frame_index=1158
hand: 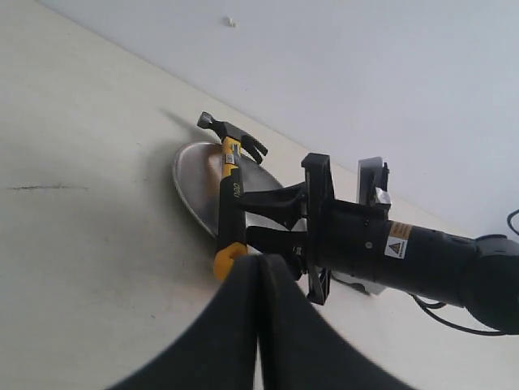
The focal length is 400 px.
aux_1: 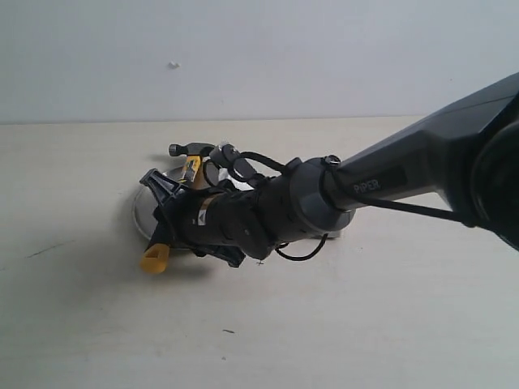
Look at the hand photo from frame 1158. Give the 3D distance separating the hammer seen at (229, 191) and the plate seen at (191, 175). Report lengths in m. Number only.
0.061

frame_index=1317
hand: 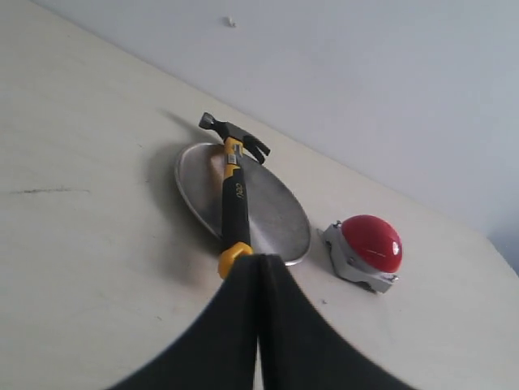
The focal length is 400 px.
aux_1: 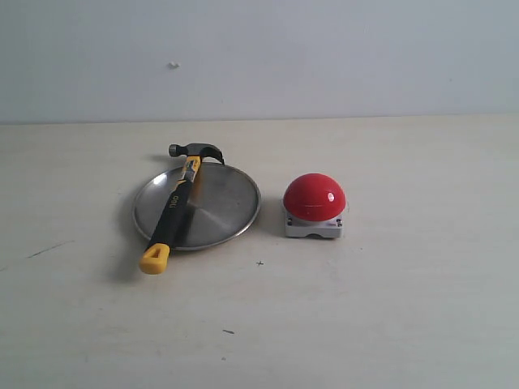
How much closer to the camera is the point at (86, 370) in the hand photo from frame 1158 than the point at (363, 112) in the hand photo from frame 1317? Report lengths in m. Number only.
0.491

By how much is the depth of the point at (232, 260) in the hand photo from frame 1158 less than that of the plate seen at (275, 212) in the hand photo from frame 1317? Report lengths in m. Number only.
0.180

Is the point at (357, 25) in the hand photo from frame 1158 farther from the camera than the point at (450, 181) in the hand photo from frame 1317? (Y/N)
N

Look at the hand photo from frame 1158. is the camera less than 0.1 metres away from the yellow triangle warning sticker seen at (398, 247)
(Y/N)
N

